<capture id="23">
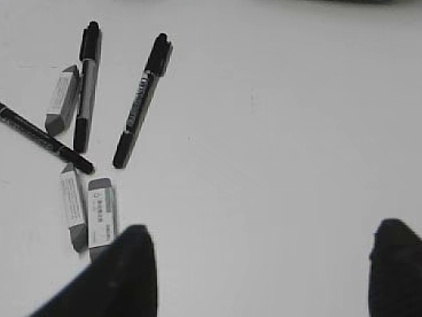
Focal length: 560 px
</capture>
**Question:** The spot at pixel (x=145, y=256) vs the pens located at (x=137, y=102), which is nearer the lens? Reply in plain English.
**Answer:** That's the spot at pixel (x=145, y=256).

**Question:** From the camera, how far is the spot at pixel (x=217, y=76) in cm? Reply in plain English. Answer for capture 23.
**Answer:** That's 44.5cm.

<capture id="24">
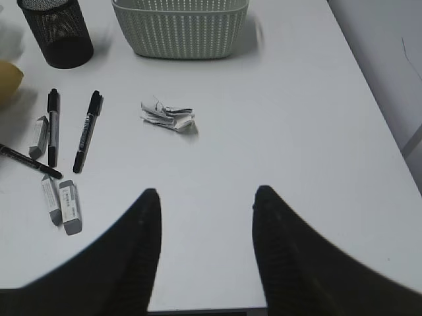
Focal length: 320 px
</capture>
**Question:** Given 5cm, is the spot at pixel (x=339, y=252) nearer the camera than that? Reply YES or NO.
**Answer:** NO

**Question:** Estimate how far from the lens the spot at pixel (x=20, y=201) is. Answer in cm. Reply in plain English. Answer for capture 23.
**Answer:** Roughly 38.8cm.

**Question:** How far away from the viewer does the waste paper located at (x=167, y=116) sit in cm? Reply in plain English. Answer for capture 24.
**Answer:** It's about 40.8cm away.

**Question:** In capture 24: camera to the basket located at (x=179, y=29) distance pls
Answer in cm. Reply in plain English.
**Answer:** It's roughly 45.5cm from the lens.

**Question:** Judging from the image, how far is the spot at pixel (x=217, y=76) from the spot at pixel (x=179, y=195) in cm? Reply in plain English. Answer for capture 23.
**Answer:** Approximately 11.3cm.

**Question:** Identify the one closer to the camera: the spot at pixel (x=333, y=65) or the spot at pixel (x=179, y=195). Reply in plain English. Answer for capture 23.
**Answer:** Going with the spot at pixel (x=179, y=195).

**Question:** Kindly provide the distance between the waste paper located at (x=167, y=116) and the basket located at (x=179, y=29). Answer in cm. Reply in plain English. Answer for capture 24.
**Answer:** That's roughly 13.4cm.

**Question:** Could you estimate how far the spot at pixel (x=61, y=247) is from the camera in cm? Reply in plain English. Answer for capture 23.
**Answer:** Around 36.6cm.

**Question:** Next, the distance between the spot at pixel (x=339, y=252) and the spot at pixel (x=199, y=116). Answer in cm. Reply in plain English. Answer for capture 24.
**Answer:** Around 36.3cm, point to point.

